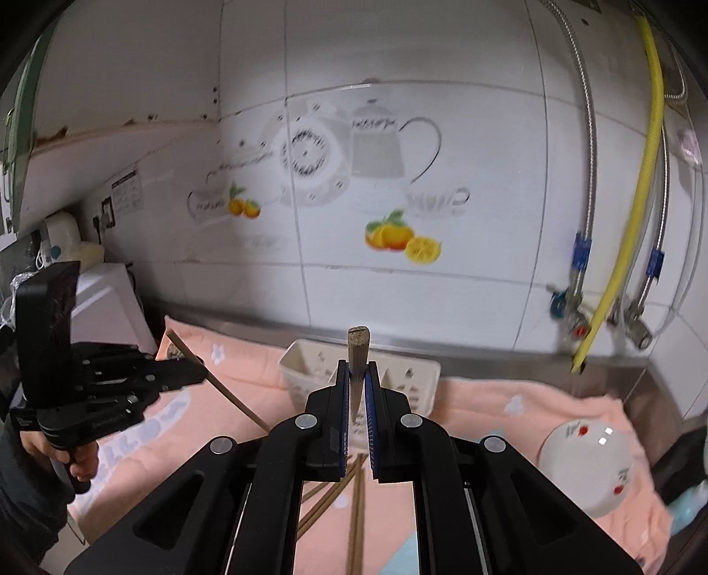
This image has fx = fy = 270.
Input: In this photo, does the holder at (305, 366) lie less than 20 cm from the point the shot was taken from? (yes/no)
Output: no
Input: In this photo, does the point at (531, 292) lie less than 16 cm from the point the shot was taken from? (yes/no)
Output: no
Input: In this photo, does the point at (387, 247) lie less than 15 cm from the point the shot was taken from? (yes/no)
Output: no
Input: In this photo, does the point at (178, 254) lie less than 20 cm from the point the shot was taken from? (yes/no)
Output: no
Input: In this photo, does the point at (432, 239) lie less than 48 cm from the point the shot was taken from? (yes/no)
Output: yes
